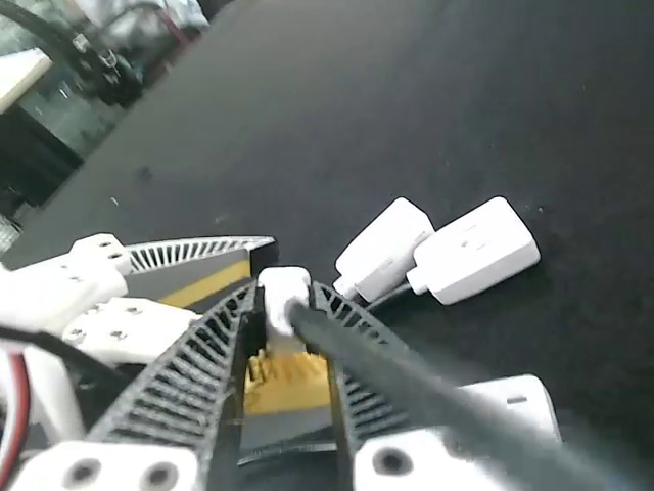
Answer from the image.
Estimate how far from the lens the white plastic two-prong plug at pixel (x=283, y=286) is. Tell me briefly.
Close to 12.7 cm.
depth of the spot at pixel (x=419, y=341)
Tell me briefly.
I'd say 21.6 cm.
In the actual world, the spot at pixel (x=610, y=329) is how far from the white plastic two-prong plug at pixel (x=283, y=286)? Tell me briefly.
That's roughly 13.3 cm.
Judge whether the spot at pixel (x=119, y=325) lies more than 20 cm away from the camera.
Nope.
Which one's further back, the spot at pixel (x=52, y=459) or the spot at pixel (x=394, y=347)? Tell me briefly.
The spot at pixel (x=394, y=347) is the farther one.
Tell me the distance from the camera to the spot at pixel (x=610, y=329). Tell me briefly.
About 17.8 cm.
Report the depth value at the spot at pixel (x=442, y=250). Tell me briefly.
Roughly 21.5 cm from the viewpoint.
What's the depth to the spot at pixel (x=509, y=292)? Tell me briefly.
Somewhere near 20.7 cm.
